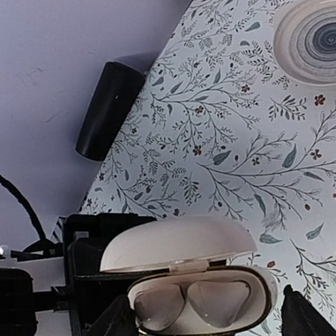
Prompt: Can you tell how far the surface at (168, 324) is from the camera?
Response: 90 mm

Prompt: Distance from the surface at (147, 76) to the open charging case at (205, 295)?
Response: 619 mm

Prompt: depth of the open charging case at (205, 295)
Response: 86 mm

